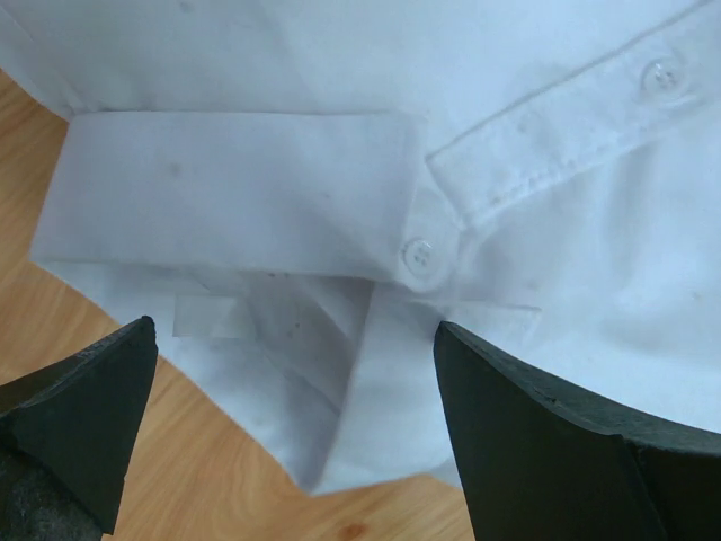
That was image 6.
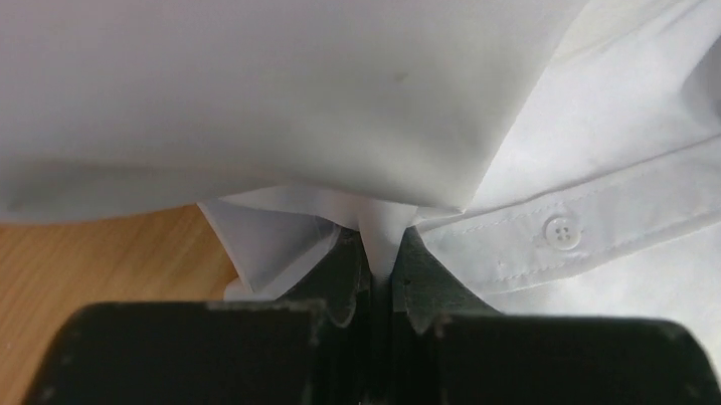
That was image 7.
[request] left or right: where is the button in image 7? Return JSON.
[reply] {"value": "right"}
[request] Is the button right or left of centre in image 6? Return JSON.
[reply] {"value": "right"}
